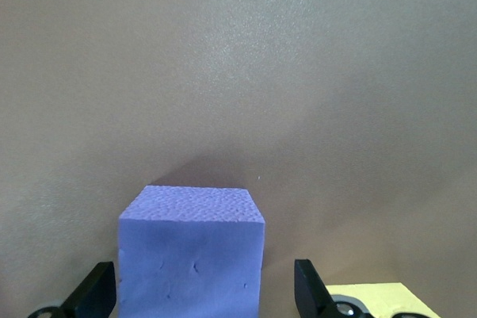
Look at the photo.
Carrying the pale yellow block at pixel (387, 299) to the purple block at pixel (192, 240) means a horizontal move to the left in the frame.
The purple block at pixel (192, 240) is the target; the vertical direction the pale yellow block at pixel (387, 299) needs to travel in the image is up.
